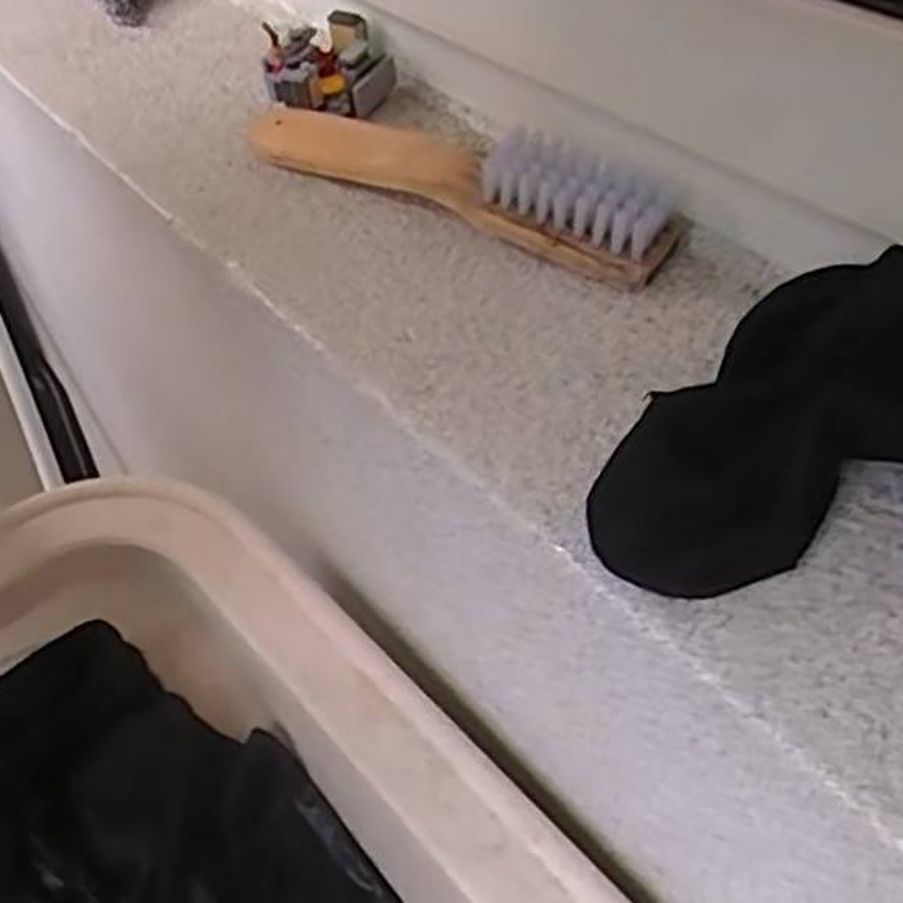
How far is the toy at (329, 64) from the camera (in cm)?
46.3
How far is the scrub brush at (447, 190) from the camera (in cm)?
40.1
